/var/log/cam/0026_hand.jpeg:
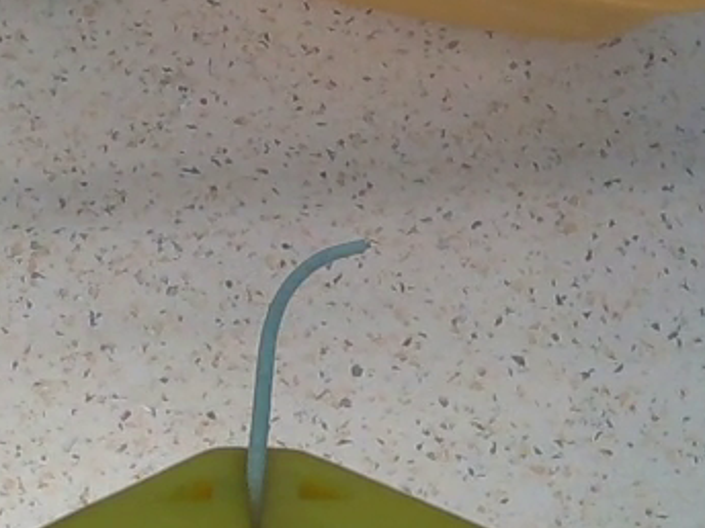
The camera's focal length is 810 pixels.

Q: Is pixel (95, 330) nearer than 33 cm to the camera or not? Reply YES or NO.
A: YES
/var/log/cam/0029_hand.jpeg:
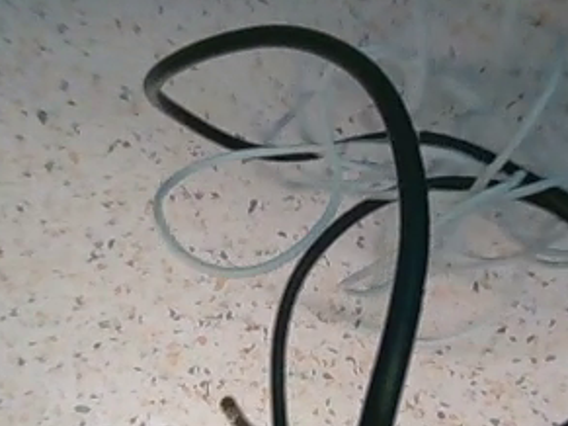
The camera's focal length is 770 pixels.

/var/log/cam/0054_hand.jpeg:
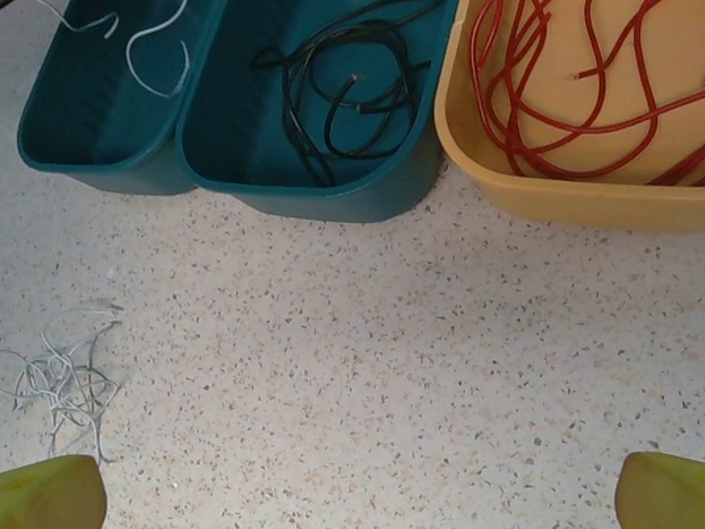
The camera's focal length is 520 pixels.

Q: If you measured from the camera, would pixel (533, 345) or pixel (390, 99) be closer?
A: It looks like pixel (533, 345) is nearer.
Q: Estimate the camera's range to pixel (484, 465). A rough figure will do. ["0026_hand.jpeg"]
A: Roughly 26 cm from the viewpoint.
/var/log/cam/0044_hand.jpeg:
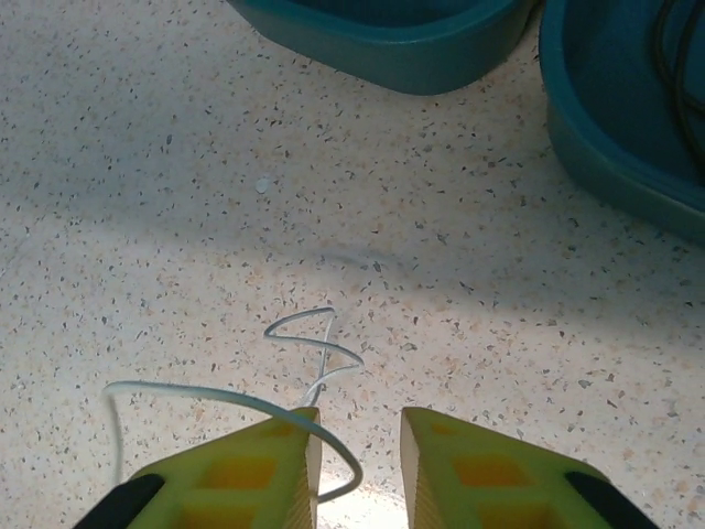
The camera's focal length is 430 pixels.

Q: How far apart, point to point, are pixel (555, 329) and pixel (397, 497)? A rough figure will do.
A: Roughly 10 cm.
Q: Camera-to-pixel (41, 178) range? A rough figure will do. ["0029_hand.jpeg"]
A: Close to 25 cm.
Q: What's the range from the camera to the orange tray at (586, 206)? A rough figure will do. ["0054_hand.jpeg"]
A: Approximately 23 cm.
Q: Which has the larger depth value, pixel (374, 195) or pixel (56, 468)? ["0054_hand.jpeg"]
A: Looks like pixel (374, 195).
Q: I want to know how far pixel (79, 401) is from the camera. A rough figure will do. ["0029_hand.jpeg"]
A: 24 cm or so.
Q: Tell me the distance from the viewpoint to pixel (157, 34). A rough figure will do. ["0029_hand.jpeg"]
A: About 25 cm.
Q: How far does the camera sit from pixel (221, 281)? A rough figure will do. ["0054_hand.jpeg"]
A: It's roughly 36 cm from the lens.
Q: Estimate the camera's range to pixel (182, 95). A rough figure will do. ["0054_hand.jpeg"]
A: 33 cm, roughly.
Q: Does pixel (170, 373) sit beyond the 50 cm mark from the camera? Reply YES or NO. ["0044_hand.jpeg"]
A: NO
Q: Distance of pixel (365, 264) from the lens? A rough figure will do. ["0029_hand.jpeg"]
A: The depth is 24 cm.
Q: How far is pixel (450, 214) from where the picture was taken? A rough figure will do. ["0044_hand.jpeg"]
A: Looks like 19 cm.
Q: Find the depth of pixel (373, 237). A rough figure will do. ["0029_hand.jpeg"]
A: It's roughly 24 cm from the lens.
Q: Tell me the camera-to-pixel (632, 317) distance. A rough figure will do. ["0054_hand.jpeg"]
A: The depth is 25 cm.
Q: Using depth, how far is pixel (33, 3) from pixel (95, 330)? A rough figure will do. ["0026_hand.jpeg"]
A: The distance is about 11 cm.
